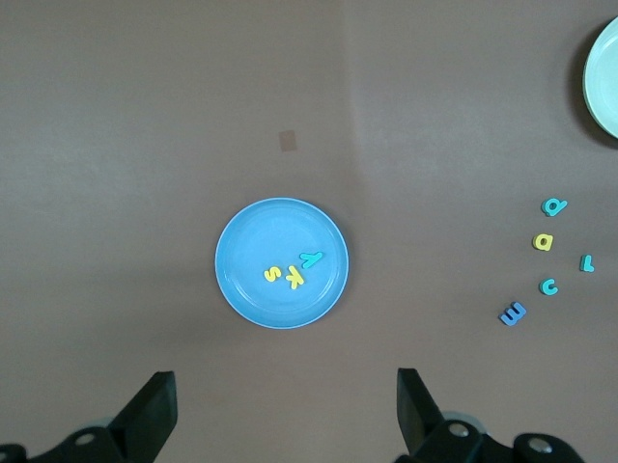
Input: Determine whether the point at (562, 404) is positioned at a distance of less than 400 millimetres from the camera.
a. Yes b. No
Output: b.
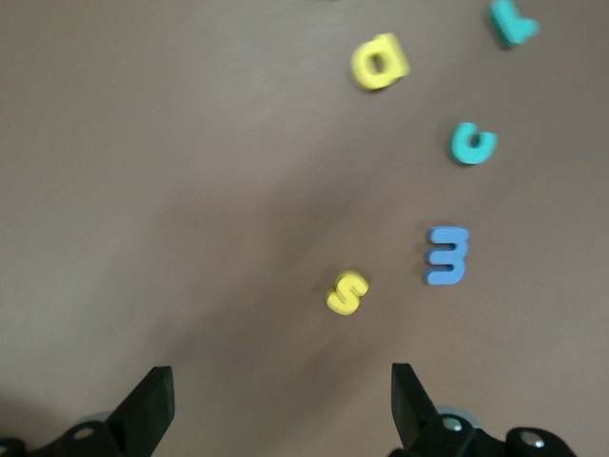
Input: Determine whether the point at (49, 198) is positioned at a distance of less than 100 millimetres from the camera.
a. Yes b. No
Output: b.
